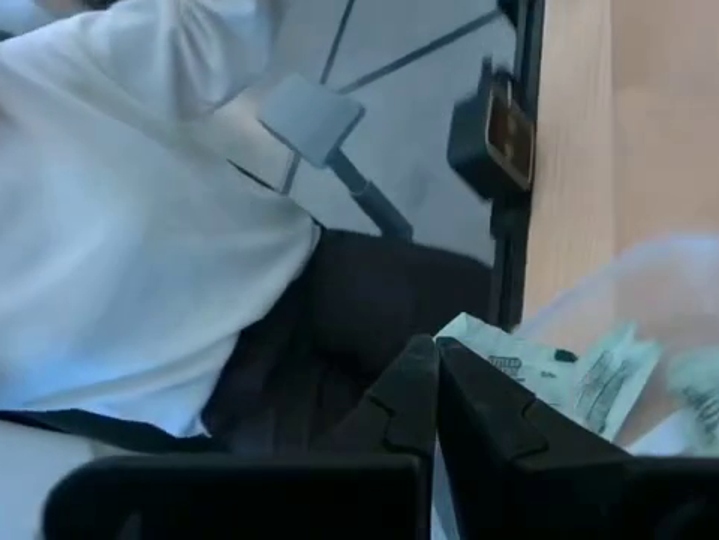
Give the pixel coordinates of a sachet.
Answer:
(547, 368)

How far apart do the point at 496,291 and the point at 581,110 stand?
0.384ft

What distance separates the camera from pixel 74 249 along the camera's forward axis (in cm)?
39.4

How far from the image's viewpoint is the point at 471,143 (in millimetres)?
242

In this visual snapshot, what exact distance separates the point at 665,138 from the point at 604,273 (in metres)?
0.075

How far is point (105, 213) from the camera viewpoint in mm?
404

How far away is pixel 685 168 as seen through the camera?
0.213m

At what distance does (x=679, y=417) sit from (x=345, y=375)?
1.260 feet

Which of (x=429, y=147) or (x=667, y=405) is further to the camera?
(x=429, y=147)

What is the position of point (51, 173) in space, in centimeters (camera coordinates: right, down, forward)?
(-24.2, -7.6, 39.0)

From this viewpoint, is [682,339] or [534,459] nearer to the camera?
[534,459]

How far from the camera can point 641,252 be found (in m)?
0.210

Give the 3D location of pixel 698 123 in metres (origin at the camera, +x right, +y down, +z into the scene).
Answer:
(0.160, -0.069, 0.217)

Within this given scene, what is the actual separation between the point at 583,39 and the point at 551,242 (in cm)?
14.3

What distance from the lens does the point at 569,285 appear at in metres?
0.227

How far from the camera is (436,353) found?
0.308 ft

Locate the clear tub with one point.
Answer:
(697, 261)

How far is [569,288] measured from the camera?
227 mm
